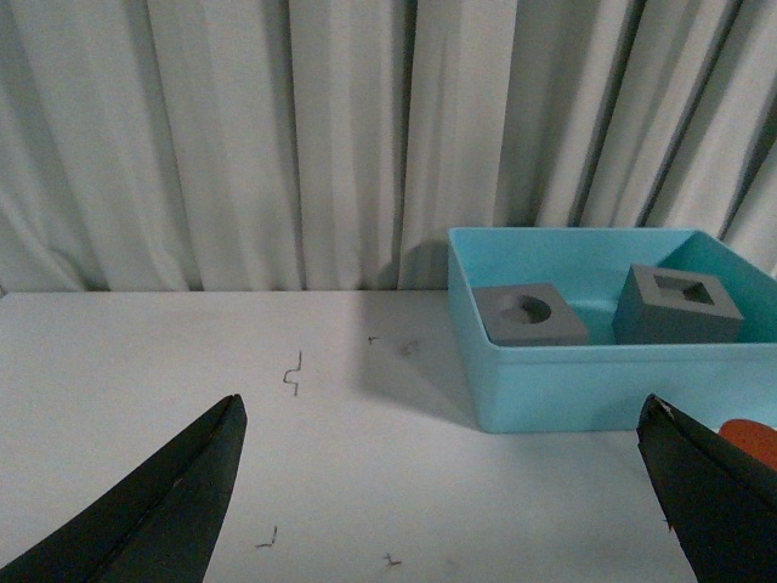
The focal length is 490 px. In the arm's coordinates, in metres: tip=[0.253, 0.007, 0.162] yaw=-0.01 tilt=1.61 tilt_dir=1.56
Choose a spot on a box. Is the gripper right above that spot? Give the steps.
Box: pixel (583, 389)
Where the gripper would land: below the picture
Error right in the picture ≈ 0.163 m
Error up in the picture ≈ 0.242 m
Picture right, in the arm's axes = (cos(yaw), sin(yaw)) = (cos(-0.01), sin(-0.01)) = (1.000, -0.010)
Picture up, in the arm's axes = (-sin(yaw), cos(yaw)) = (0.010, 1.000)
Move = error right × picture right + error up × picture up = 0.163 × (1.000, -0.010) + 0.242 × (0.010, 1.000) = (0.165, 0.240) m
Goal = tip + move = (0.253, 0.007) + (0.165, 0.240) = (0.418, 0.247) m
Distance to move = √(0.165² + 0.240²) = 0.291 m
Lined up (within 0.02 m)? 0.291 ≥ 0.02, so no
